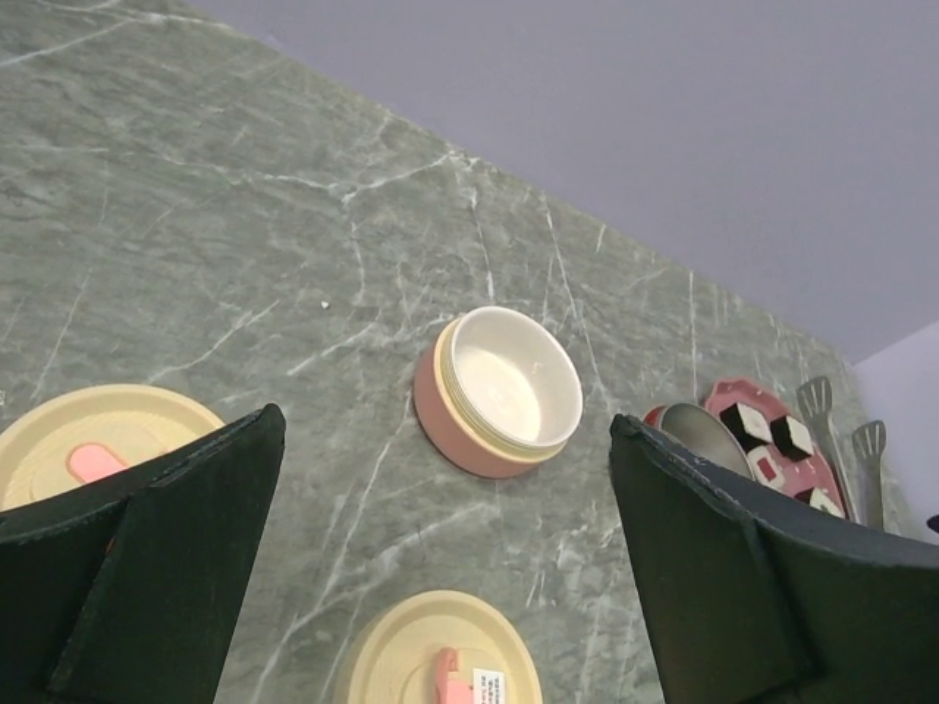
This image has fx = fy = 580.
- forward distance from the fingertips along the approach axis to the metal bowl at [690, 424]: 19.1 cm
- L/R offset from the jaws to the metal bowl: 19.6 cm to the right
